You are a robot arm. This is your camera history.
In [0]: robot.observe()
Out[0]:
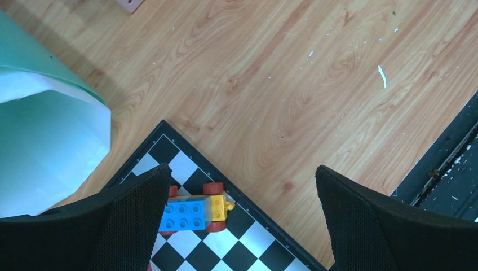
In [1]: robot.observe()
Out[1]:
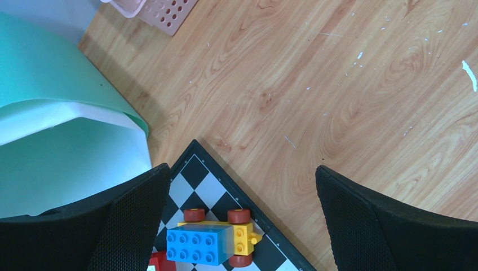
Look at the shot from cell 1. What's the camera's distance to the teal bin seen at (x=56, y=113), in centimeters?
25.6cm

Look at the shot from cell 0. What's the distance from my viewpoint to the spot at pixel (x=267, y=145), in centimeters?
35.5cm

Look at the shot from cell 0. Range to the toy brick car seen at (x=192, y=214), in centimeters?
27.0cm

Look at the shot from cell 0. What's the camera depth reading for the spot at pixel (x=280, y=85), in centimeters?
35.9cm

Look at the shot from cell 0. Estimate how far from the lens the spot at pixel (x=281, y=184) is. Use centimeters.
34.8cm

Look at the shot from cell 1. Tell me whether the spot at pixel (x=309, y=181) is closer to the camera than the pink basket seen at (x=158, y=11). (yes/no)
yes

